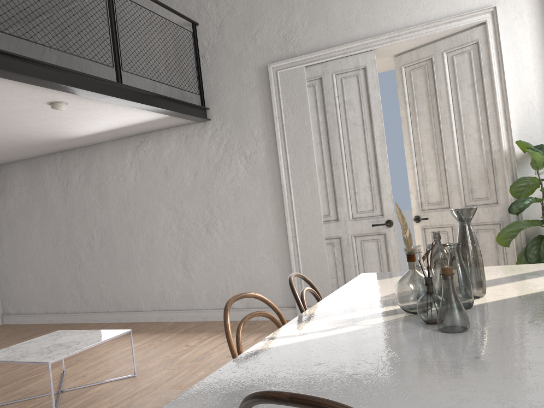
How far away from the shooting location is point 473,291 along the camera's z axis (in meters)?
2.05

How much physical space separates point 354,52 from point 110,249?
161 inches

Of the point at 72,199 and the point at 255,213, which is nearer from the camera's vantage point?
the point at 255,213

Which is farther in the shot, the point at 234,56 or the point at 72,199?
the point at 72,199

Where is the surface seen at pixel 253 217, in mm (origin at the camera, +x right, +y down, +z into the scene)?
(-216, 161, 5713)

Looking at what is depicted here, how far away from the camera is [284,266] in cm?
557

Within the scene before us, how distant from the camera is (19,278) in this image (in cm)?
739

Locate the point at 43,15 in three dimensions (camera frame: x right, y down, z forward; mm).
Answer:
(-3286, -2708, 6956)

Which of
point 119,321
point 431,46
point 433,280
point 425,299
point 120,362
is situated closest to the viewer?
point 425,299

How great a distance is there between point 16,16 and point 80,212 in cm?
294

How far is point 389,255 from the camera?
5.09 m

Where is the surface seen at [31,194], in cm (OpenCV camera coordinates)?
(-359, -15, 722)

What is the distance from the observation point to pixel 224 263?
5.90 meters

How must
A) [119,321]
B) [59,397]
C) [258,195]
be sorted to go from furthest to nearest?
[119,321], [258,195], [59,397]

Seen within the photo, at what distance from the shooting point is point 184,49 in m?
6.04

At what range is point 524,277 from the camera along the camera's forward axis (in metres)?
2.39

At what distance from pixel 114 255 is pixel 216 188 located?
6.10ft

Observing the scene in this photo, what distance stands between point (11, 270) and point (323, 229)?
200 inches

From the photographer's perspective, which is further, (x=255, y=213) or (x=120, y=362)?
(x=255, y=213)

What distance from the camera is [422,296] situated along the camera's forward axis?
1748 millimetres

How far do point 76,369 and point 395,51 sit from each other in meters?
4.56

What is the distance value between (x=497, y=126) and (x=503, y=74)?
485mm

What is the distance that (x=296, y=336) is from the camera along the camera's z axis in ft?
5.83
